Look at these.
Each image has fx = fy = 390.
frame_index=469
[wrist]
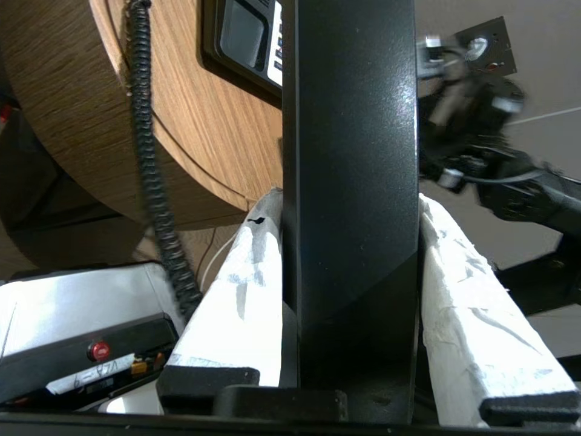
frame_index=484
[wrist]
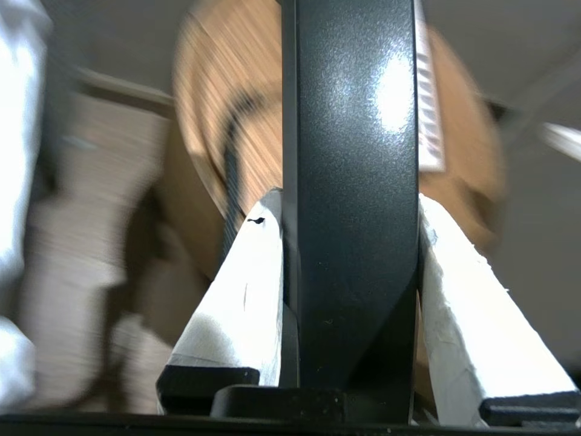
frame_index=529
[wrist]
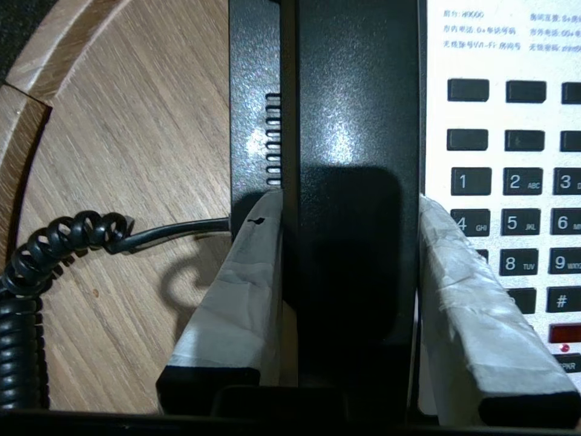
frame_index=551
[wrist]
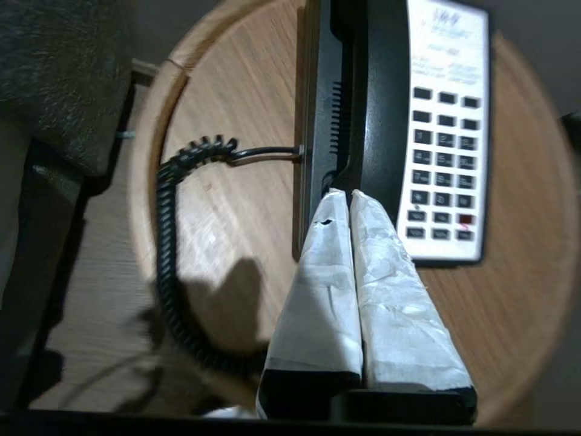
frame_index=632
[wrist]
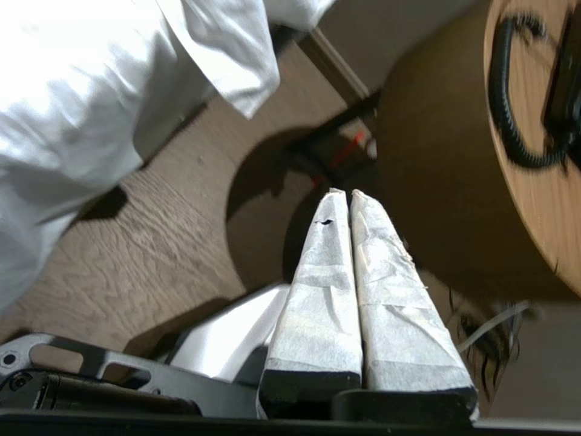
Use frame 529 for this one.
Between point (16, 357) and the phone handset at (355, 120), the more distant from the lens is point (16, 357).
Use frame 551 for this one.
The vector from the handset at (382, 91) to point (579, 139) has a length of 73 centimeters.
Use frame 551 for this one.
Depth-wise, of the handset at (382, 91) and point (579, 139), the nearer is the handset at (382, 91).
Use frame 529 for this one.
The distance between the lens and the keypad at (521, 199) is 14 centimeters.
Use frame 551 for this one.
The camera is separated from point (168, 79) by 30 centimeters.
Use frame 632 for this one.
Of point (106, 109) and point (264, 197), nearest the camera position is point (106, 109).
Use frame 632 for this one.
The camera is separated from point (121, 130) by 32 centimeters.
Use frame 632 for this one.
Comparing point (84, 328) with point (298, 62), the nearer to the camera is point (84, 328).
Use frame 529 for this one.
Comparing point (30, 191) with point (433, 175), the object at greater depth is point (30, 191).
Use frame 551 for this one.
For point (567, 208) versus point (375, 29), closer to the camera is point (375, 29).
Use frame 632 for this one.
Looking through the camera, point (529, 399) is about 112 centimeters away.
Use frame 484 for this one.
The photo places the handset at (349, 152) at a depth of 9 centimeters.
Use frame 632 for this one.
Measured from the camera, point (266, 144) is 99 centimeters away.
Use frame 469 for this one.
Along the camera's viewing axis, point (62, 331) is 60 centimeters out.
